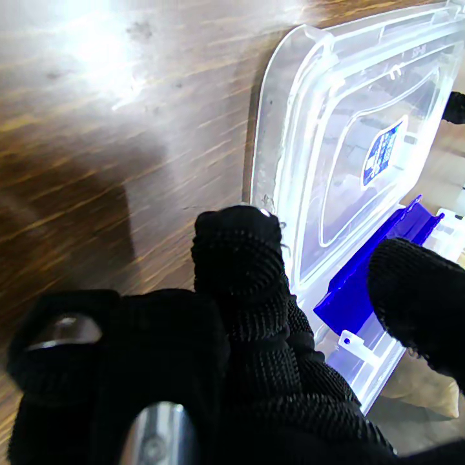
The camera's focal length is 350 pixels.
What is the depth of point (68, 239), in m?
0.090
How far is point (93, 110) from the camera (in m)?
0.081
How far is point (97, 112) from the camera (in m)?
0.082
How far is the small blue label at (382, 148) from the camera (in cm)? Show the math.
Actual size ≈ 4.3 cm
Opposite edges: (365, 187), (394, 123)
Apparent size = √((394 − 365)² + (187 − 123)²) = 70 px
Depth = focal length × actual size ÷ apparent size = 350 × 4.3 ÷ 70 = 21.5 cm
